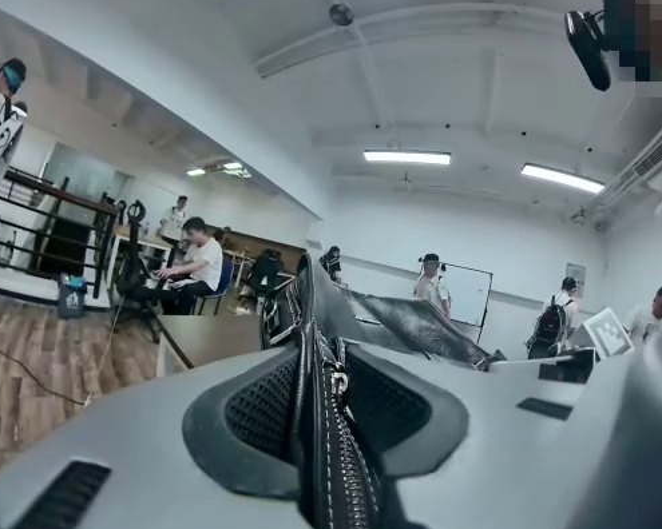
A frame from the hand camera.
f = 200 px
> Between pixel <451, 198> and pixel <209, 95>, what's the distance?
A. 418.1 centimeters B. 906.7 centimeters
A.
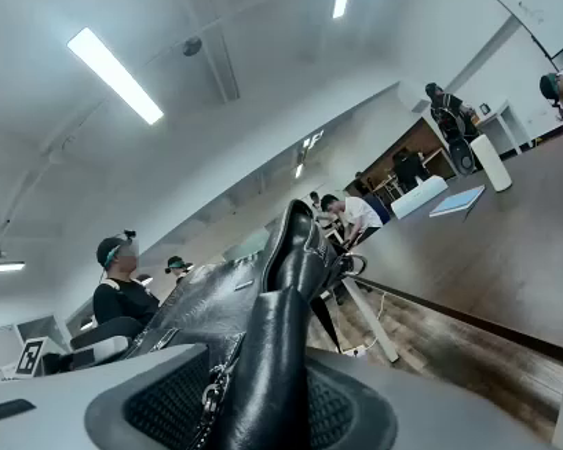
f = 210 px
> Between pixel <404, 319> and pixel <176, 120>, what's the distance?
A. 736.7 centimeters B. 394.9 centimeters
B.
